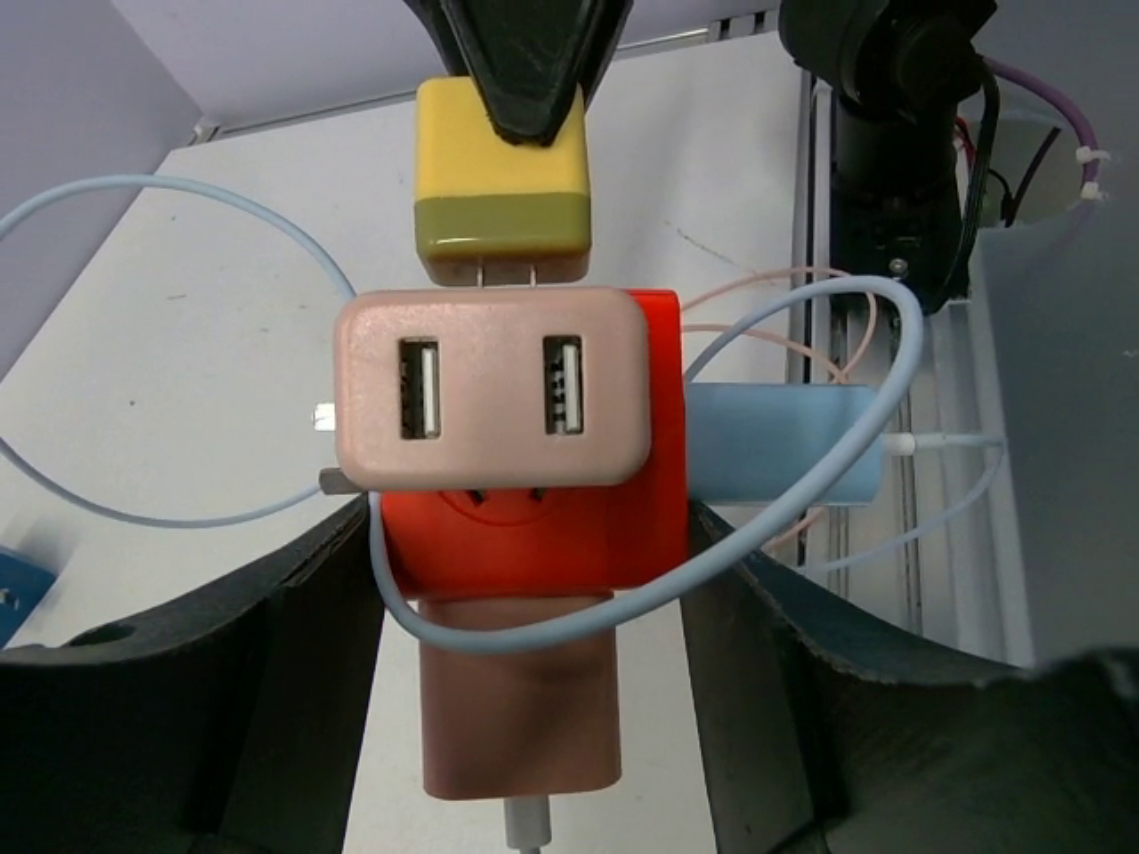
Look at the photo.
Q: If I exchange the positions of the light blue plug located at (783, 445) and the pink charger, which way does the light blue plug located at (783, 445) travel in this photo, right or left?
A: left
Q: To bring the camera into contact with one of the brown-pink plug located at (520, 712) or the pink charger, which needs more travel?
A: the brown-pink plug
Q: If this photo were printed on clear film and viewed from the front, would the light blue plug located at (783, 445) be on the right or left of the pink charger?
A: right
